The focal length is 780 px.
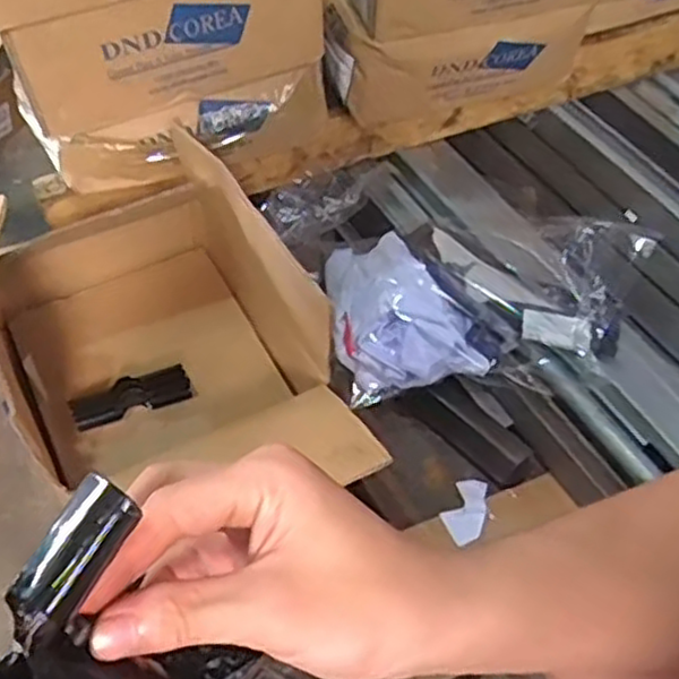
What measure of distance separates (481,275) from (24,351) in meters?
0.54

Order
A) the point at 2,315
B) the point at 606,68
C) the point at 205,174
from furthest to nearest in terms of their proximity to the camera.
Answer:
1. the point at 606,68
2. the point at 2,315
3. the point at 205,174

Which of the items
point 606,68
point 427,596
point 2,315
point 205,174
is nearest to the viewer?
point 427,596

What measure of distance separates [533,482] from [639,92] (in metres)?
0.65

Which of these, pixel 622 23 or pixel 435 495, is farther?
pixel 622 23

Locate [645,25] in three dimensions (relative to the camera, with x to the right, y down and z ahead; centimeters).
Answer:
(43.2, -44.6, 113.0)

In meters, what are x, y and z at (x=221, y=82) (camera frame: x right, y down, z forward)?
(-0.124, -0.269, 0.802)

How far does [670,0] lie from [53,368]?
96.6 centimetres

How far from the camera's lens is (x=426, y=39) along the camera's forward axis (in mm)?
892

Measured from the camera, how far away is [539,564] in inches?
12.14

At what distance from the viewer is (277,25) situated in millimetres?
766

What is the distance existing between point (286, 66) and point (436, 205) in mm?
307

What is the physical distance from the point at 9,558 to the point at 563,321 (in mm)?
640

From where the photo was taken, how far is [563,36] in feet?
3.21

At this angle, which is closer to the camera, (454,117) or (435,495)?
(435,495)

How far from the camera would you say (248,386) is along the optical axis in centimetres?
89.3

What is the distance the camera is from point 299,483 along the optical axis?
0.28 m

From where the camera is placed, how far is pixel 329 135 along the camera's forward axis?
1.00m

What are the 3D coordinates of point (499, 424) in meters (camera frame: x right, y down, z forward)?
(0.183, 0.098, 0.926)

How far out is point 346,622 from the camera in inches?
10.66

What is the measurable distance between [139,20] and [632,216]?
0.69 meters

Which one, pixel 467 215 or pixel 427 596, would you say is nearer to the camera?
pixel 427 596

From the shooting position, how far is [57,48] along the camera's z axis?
0.69 m
